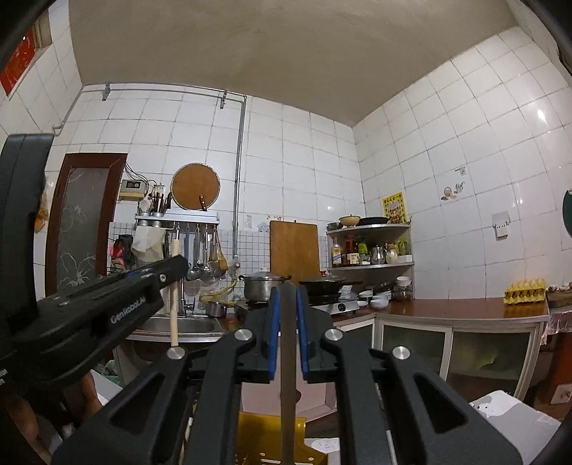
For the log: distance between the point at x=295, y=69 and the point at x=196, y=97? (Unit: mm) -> Close to 912 millimetres.
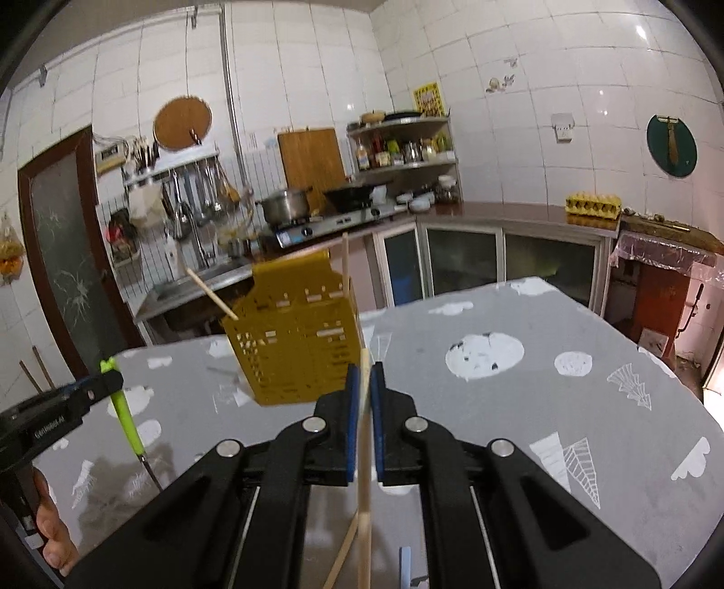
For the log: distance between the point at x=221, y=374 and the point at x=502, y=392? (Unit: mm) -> Close to 412 millimetres.
